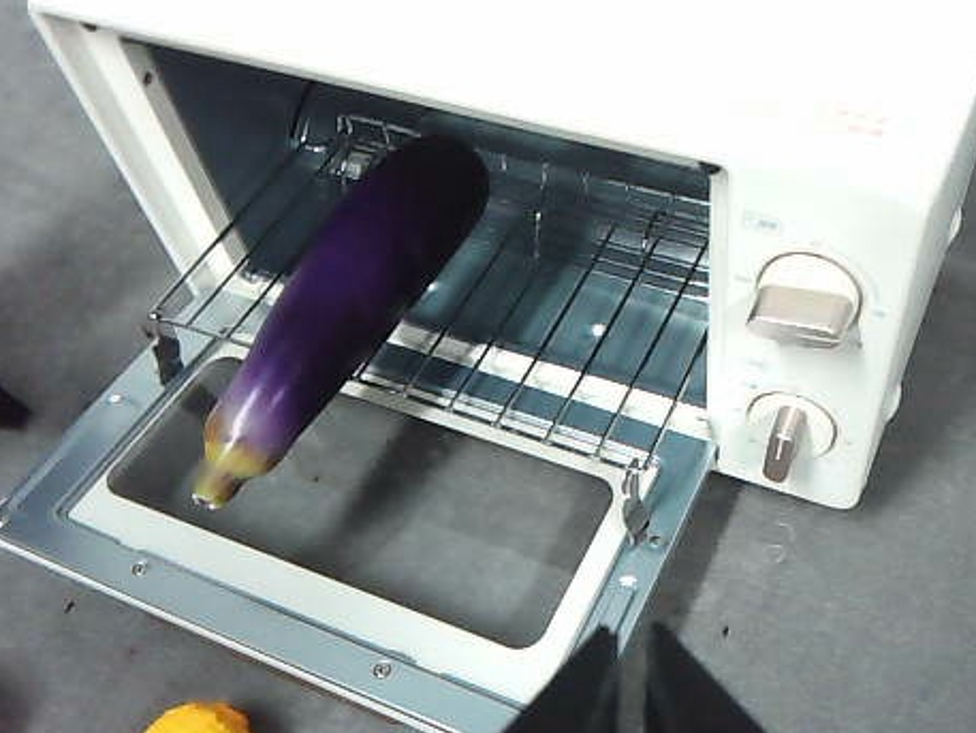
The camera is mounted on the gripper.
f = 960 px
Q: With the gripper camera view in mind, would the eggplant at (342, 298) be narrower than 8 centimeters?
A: yes
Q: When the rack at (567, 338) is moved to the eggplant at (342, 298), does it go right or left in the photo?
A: left
